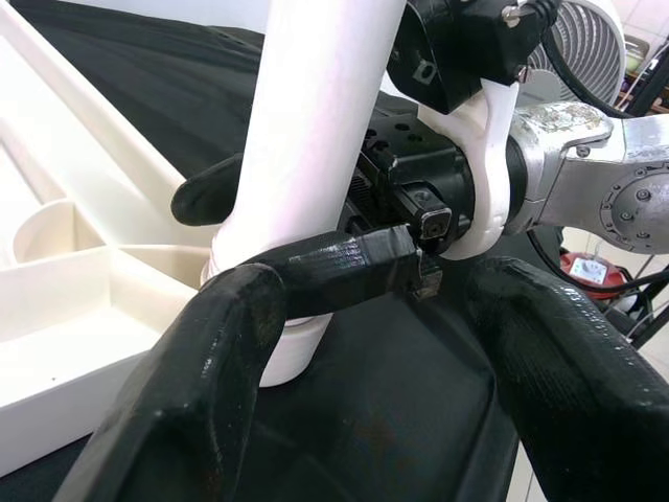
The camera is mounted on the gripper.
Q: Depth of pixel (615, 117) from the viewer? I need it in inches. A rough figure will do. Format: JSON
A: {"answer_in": 8}
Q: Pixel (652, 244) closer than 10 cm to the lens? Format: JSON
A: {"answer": false}
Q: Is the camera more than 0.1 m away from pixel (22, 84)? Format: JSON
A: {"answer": true}
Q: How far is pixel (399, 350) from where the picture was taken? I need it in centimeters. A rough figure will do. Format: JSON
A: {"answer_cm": 21}
